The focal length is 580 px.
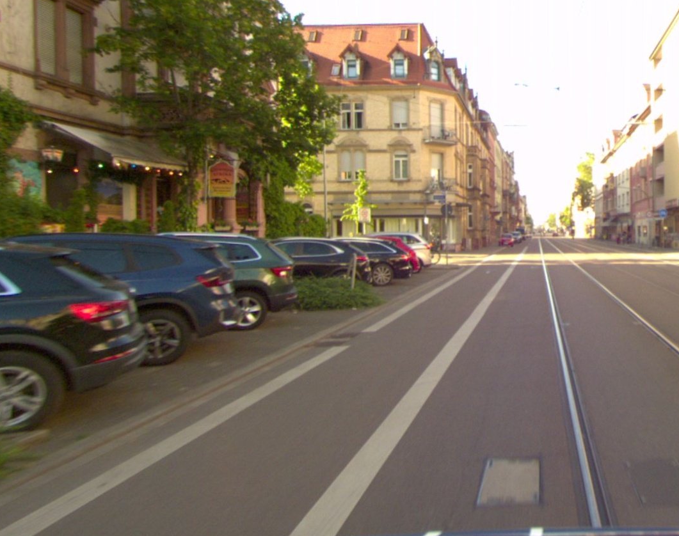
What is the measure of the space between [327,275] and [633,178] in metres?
60.7

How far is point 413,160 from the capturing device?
141ft

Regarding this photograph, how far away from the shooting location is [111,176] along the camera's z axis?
64.7 ft

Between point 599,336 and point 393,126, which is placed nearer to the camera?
point 599,336

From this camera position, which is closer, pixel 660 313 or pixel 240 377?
pixel 240 377

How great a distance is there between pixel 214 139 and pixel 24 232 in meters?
4.94

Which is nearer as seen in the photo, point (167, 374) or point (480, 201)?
point (167, 374)

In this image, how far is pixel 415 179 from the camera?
43125mm

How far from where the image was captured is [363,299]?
13562 mm

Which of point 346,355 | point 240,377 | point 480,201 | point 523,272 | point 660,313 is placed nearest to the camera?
point 240,377

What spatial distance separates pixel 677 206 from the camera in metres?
39.0

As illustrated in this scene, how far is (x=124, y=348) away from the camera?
6544 millimetres

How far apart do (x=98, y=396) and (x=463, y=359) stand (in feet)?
13.1

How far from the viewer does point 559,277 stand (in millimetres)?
19205

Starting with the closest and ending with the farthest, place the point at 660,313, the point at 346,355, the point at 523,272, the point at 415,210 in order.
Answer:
the point at 346,355
the point at 660,313
the point at 523,272
the point at 415,210

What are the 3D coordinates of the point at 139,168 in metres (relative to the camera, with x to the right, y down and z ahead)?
(-4.78, -2.66, 17.87)

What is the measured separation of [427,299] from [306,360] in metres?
7.06

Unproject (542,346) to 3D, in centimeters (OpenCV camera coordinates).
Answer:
(285, 115, 789)

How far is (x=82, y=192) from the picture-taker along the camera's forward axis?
19142 millimetres

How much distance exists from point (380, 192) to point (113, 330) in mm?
38671

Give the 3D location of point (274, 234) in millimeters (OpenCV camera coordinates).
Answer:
(-2056, -1318, 24404)

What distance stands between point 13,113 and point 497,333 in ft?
42.3

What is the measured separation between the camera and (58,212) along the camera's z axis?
61.0ft
